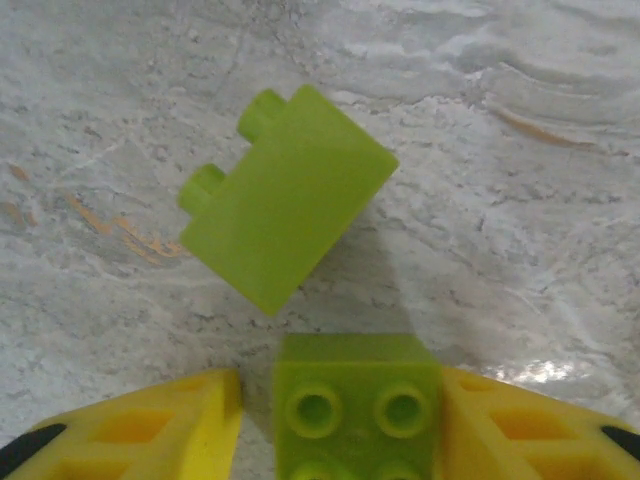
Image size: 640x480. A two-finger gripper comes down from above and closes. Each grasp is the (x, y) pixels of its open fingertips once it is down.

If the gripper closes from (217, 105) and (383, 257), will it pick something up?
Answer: Yes

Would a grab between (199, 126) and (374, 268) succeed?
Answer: Yes

